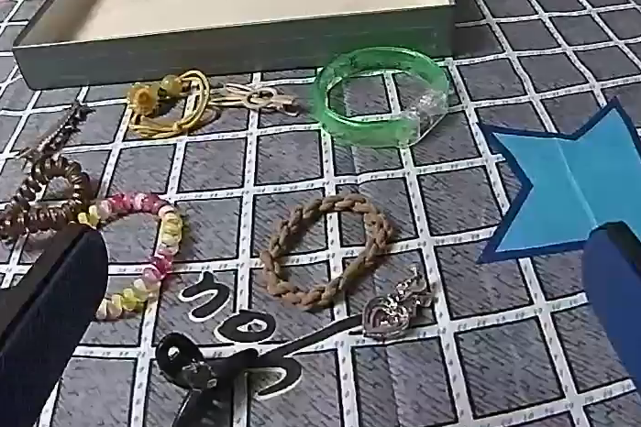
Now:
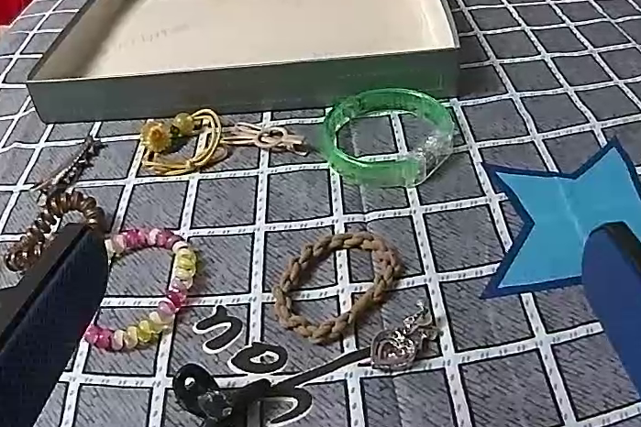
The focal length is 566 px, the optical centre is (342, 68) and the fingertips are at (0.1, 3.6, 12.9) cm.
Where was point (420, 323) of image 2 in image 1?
[413, 289]
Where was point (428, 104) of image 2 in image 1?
[422, 63]
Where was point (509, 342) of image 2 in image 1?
[507, 309]
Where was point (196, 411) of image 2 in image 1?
[181, 383]
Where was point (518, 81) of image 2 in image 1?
[515, 40]
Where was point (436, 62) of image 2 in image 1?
[431, 21]
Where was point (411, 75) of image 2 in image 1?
[405, 34]
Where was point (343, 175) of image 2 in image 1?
[334, 136]
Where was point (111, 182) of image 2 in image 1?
[97, 147]
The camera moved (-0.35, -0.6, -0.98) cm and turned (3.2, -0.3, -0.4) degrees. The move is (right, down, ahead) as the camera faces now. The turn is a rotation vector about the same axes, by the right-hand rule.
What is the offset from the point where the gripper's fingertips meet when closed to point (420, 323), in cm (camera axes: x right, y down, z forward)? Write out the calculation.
In image 1: (413, 289)
Lens distortion: too large to triangulate
Estimated depth ~ 21.5 cm
Right of the camera ~ 3.2 cm
Down from the camera ~ 10.5 cm
From the fingertips = (right, down, depth) - fingertips = (3.2, 10.5, 21.5) - (0.1, 3.6, 12.9) = (3.1, 6.9, 8.6) cm
Would the fingertips close on that exact spot? no
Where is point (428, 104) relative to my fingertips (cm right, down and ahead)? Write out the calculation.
In image 1: (422, 63)
Lens distortion: small
With the camera's turn undone = (422, 63) rotated by (-3.2, 0.3, 0.4) degrees = (425, 95)
Shift in y = 95 - 104 = -9 px, too small to triangulate
Estimated depth ~ 33.2 cm
Right of the camera = (x - centre x) * depth / focal length = (428 - 342) * 33.2 / 566 = 5.0 cm
Down from the camera = (y - centre y) * depth / focal length = (104 - 68) * 33.2 / 566 = 2.1 cm
From the fingertips = (right, down, depth) - fingertips = (5.0, 2.1, 33.2) - (0.1, 3.6, 12.9) = (4.9, -1.5, 20.3) cm
Would the fingertips close on that exact spot? no
